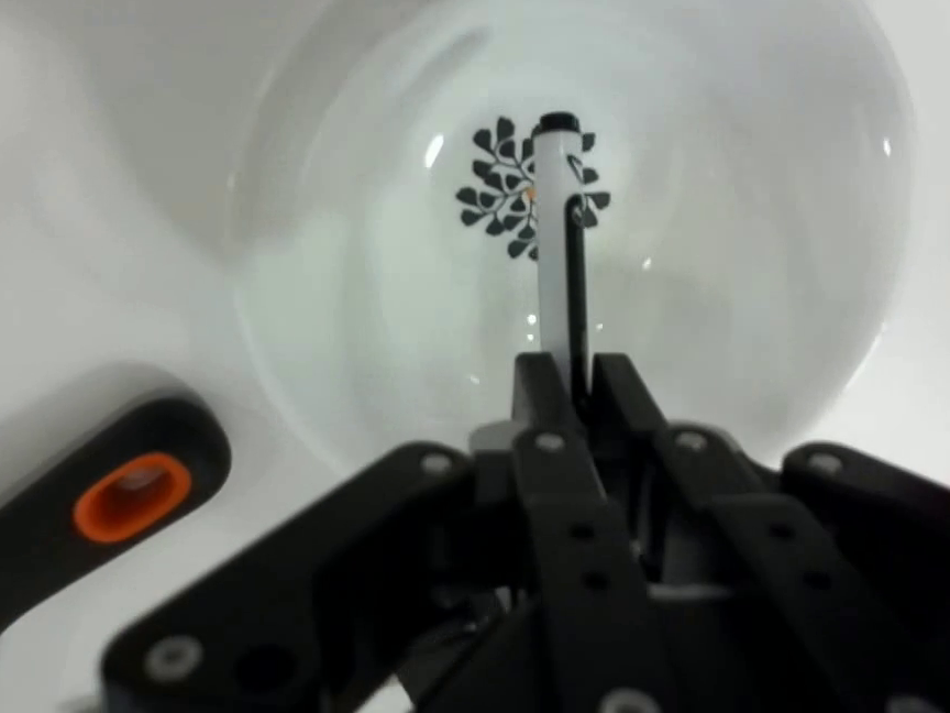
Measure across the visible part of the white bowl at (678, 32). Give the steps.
True span ≈ 19.1 cm
Edges: (232, 196), (910, 189)
Span in pixels = √((910 - 232)² + (196 - 189)²) = 678 px
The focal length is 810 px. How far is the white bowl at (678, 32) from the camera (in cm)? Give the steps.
Distance = focal length · true span / span in pixels = 810 · 19.1 / 678 = 22.8 cm
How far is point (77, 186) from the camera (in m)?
0.22
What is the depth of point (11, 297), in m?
0.23
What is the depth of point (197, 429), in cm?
23.4
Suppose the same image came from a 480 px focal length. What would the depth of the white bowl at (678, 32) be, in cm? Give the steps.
Distance = focal length · true span / span in pixels = 480 · 19.1 / 678 = 13.5 cm
